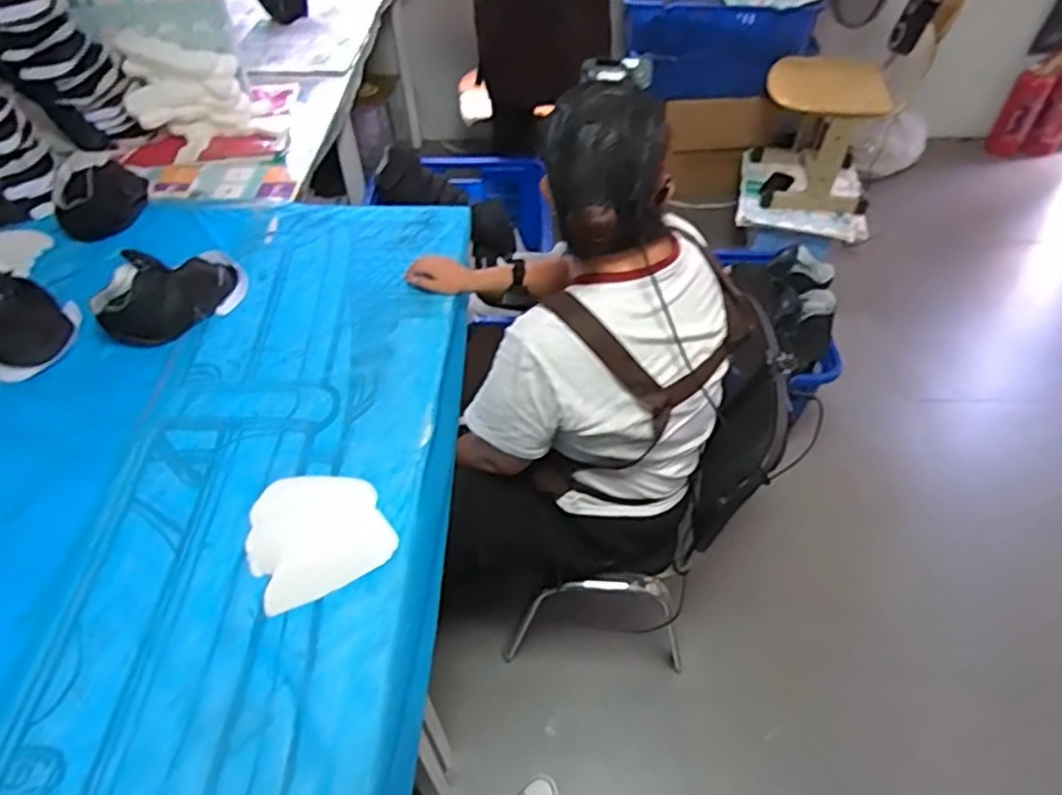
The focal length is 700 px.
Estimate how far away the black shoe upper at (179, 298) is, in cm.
134.2
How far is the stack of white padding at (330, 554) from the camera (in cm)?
106.0
